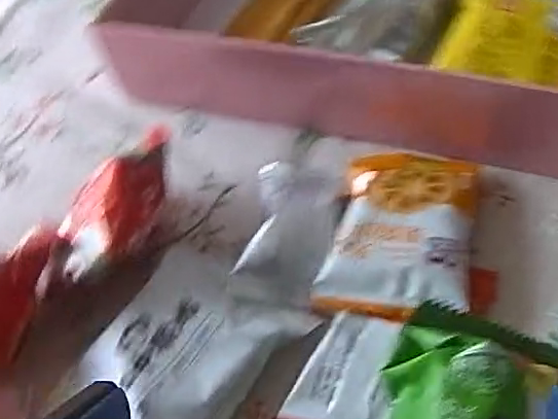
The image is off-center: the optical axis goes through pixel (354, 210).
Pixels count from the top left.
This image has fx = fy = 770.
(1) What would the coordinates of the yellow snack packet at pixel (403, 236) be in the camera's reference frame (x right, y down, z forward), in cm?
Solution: (2.0, 0.9, 24.7)
